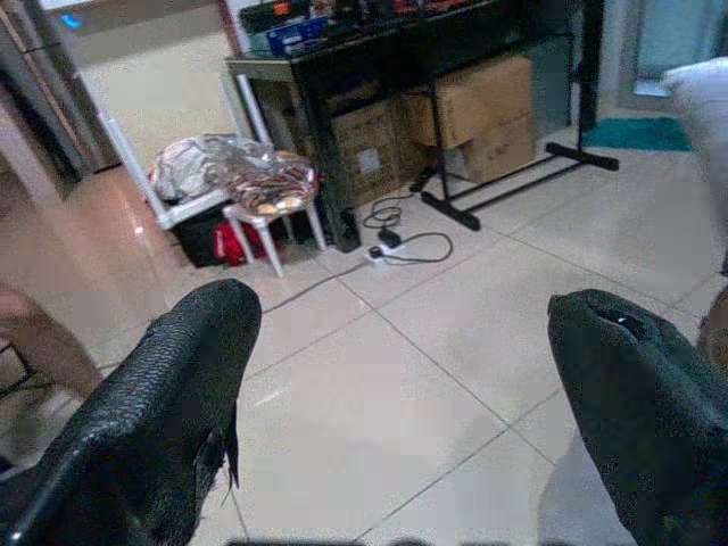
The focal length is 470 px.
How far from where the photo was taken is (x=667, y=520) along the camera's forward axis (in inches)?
2.67

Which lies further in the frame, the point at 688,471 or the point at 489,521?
the point at 489,521

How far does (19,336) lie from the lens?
1.027 metres

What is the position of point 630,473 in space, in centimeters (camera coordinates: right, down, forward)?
(4.1, 3.1, 7.3)

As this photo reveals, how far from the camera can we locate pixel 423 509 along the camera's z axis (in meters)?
0.930

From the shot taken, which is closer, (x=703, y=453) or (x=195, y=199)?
(x=703, y=453)

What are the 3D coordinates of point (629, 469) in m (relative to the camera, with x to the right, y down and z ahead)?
(0.041, 0.031, 0.073)

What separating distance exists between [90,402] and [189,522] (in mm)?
30

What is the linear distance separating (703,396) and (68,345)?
1333mm

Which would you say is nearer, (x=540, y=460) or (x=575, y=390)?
(x=575, y=390)

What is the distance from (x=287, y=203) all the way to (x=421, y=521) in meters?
1.068

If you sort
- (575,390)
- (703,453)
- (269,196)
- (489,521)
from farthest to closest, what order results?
(269,196) > (489,521) > (575,390) > (703,453)

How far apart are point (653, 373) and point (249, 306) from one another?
0.241 feet

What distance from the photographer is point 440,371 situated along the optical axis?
3.945ft

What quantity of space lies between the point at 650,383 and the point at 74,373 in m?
1.350

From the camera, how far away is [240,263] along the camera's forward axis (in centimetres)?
188.2

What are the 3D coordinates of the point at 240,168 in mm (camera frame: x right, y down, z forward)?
(-438, -353, 1557)

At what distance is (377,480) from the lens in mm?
996

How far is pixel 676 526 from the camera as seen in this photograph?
67mm

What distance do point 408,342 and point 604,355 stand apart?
1246 millimetres

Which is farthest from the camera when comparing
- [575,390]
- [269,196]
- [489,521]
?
[269,196]

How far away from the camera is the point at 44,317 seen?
1.065 m

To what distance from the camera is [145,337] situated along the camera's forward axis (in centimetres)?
8.2
